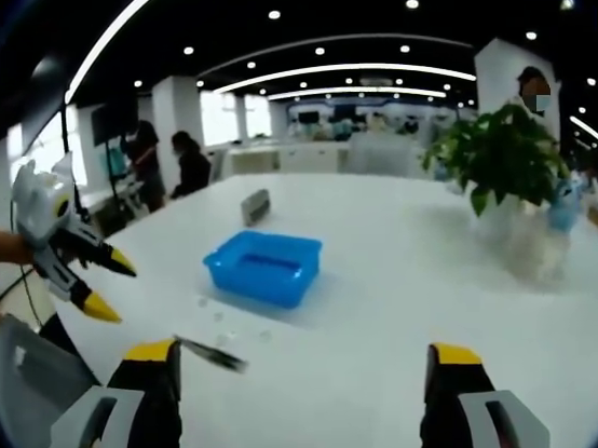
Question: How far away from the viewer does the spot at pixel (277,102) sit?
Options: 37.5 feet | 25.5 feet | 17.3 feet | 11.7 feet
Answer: 17.3 feet

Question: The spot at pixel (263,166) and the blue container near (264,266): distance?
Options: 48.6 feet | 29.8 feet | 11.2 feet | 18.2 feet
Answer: 11.2 feet

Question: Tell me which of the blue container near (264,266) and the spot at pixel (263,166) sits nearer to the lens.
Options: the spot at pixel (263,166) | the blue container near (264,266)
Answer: the blue container near (264,266)

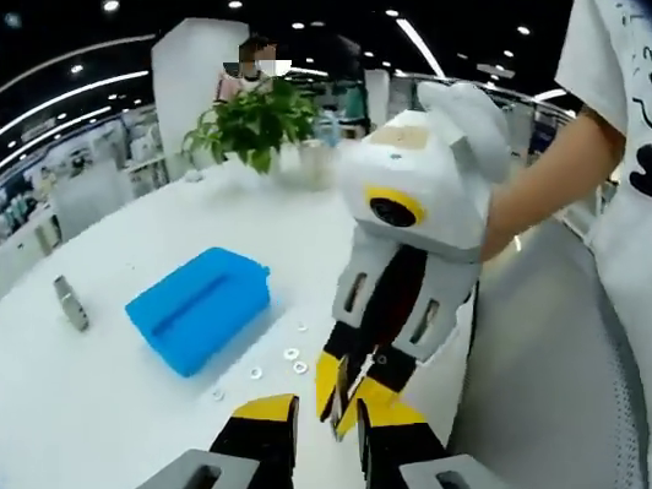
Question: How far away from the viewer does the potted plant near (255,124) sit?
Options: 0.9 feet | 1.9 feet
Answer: 1.9 feet

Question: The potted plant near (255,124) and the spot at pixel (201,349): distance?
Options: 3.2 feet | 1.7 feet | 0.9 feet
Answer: 1.7 feet

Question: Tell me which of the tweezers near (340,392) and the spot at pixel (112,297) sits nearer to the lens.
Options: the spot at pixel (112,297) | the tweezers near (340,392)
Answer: the tweezers near (340,392)

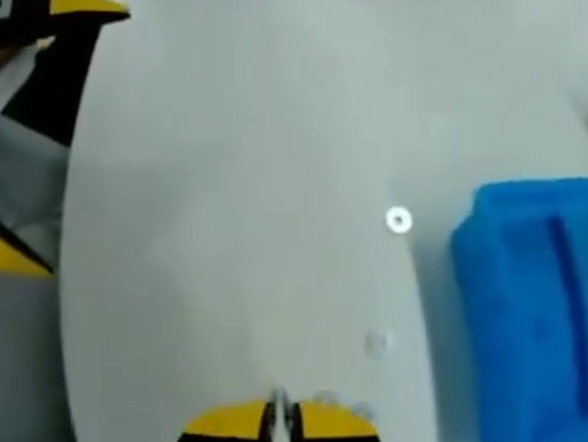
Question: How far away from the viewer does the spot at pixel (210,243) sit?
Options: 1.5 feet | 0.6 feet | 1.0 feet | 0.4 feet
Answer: 0.6 feet

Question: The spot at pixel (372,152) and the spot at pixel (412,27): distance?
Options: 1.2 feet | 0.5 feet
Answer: 0.5 feet

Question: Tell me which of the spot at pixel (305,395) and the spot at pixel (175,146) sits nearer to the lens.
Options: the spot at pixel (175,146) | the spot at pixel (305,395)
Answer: the spot at pixel (305,395)

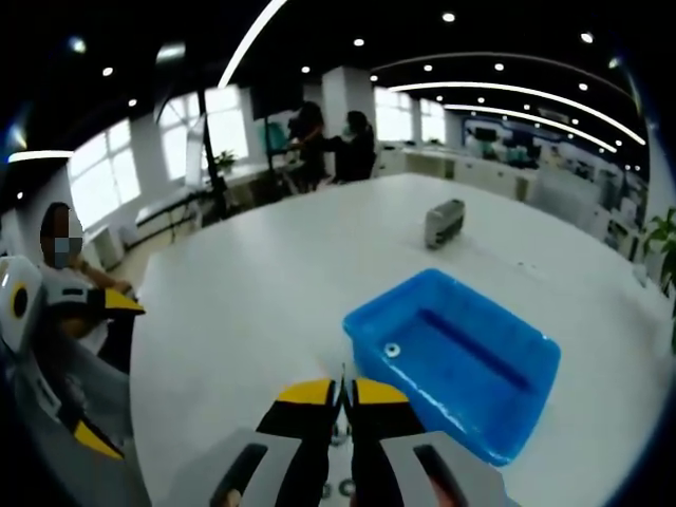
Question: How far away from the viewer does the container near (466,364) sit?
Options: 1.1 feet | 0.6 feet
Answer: 0.6 feet

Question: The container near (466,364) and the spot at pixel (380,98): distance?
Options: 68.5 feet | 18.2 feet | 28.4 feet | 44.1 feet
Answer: 18.2 feet

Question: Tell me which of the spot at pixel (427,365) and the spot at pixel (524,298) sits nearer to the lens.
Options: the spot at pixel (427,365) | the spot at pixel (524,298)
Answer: the spot at pixel (427,365)

